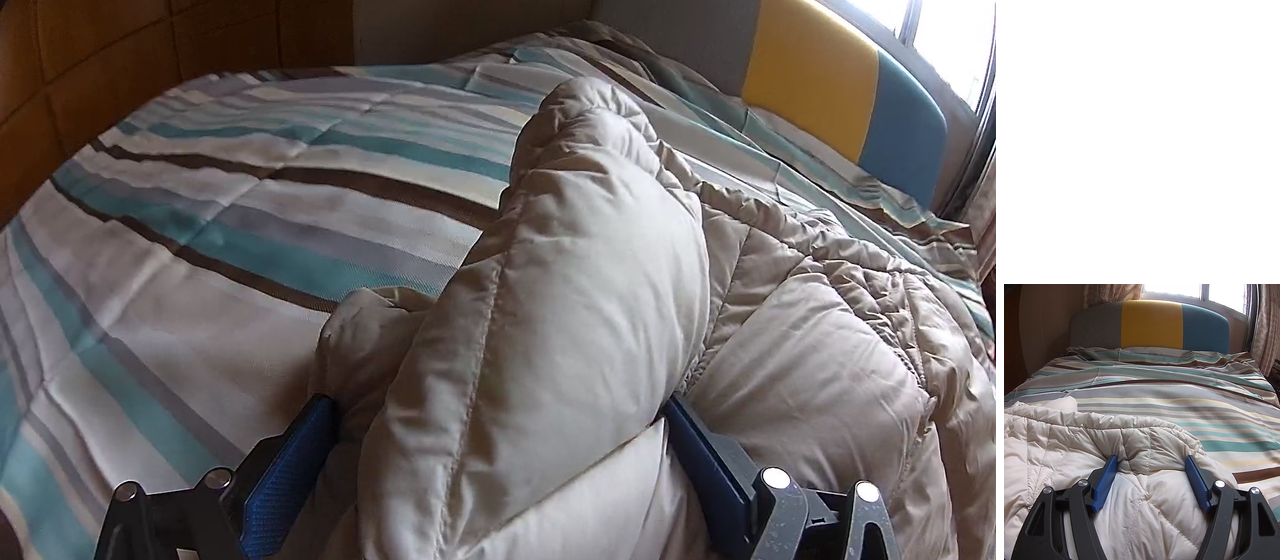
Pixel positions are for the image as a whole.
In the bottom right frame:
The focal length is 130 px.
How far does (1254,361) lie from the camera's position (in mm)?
504

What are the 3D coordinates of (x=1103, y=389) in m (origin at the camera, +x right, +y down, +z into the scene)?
(-0.083, -0.071, 0.268)

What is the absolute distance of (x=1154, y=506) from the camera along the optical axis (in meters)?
0.082

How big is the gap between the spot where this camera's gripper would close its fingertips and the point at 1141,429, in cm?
3.5

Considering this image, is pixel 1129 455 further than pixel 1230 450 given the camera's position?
No

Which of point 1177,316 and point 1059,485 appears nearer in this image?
point 1059,485

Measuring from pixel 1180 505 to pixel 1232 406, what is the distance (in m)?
0.212

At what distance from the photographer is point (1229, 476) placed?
8.9 cm

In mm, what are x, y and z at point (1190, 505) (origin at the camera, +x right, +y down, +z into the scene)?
(32, 56, 70)

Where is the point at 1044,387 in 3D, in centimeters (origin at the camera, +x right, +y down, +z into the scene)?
(-36.3, -13.0, 37.5)

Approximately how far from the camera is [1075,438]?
5.22 inches

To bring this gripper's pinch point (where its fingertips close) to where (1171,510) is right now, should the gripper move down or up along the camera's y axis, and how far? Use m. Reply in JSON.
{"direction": "down", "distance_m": 0.022}

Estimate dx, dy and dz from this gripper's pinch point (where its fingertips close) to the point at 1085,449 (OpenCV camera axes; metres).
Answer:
(-0.071, -0.011, 0.002)

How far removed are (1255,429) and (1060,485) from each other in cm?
29.2

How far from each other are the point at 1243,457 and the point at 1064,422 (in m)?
0.241

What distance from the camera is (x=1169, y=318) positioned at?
595 millimetres

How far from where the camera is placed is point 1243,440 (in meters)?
0.156

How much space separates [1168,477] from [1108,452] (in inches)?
2.53

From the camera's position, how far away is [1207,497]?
2.48 inches

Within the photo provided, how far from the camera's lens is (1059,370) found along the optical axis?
0.488 meters

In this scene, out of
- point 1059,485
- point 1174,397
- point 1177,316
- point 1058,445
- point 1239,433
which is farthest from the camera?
point 1177,316

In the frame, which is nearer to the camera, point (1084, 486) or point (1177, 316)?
point (1084, 486)

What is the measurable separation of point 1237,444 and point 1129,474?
15.7 cm

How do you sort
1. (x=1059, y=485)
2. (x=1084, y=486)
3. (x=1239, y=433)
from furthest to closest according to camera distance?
(x=1239, y=433), (x=1059, y=485), (x=1084, y=486)

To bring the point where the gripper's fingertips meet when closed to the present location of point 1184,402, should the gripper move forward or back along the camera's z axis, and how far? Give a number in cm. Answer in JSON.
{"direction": "forward", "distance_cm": 9.2}

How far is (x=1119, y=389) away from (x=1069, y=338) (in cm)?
78.0

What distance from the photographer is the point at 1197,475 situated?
0.277 ft
